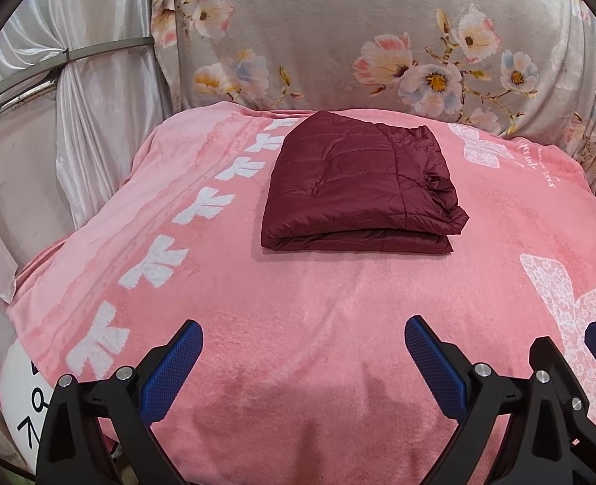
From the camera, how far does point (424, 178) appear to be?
11.66 inches

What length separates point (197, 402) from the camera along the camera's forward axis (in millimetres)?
173

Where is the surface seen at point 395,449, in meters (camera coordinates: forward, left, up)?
(0.129, -0.074, -0.158)

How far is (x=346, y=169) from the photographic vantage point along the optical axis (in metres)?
0.30

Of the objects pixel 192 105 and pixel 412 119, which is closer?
pixel 412 119

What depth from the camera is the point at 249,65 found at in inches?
25.11

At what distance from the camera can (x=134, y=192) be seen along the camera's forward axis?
51.7 centimetres

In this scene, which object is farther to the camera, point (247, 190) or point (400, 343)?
point (247, 190)

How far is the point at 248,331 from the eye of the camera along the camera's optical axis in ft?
0.76

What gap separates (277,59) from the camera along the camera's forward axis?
61.1 cm

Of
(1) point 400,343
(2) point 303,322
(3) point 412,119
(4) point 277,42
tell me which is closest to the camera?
(1) point 400,343

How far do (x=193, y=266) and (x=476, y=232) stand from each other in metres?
0.40

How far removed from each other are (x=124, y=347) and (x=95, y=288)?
0.479 ft

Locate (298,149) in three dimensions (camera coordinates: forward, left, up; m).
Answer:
(0.358, -0.001, 0.140)

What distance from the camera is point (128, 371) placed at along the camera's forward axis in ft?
0.20

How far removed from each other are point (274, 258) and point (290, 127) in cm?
52.4

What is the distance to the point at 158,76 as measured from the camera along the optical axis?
1.976ft

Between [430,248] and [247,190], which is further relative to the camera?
[247,190]

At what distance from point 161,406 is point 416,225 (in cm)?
27.4

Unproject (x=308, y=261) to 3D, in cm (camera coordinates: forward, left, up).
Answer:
(29.5, -1.2, -2.3)

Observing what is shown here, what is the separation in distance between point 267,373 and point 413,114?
825 millimetres

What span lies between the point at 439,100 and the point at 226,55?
27.43 inches

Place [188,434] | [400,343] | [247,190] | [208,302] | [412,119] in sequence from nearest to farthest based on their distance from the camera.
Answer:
1. [188,434]
2. [400,343]
3. [208,302]
4. [247,190]
5. [412,119]
